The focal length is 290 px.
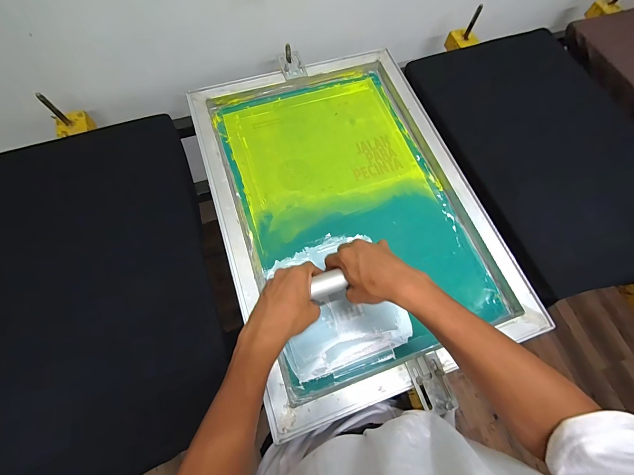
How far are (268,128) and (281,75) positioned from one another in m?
0.126

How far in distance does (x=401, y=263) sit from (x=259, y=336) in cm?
17.9

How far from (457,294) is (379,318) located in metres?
0.151

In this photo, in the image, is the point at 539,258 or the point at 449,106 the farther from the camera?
the point at 449,106

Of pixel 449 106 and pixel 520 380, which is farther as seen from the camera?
pixel 449 106

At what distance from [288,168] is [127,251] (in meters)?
0.333

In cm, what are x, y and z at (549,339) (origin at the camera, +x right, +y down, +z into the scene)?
(105.7, 46.5, 129.8)

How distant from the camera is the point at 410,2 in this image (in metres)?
0.841

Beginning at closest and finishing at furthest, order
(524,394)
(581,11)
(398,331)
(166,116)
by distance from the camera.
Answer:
(524,394), (398,331), (166,116), (581,11)

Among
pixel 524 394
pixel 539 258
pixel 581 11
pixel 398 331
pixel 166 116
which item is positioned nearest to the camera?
pixel 524 394

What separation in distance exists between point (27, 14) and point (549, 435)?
1205 millimetres

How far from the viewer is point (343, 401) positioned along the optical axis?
0.410 m

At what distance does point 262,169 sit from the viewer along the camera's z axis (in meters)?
0.573

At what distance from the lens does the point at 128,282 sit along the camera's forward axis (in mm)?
499

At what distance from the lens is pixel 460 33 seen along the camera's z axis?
76.2 centimetres

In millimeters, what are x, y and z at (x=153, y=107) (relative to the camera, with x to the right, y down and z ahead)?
(-506, -403, 885)

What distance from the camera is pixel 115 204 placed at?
1.658 ft

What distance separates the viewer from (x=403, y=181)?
1.864 ft

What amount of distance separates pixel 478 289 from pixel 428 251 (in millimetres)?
105

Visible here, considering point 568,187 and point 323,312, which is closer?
point 323,312

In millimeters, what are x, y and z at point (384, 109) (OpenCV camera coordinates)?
(151, -284, 636)

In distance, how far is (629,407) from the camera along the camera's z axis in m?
1.210

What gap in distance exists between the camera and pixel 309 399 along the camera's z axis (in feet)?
1.387
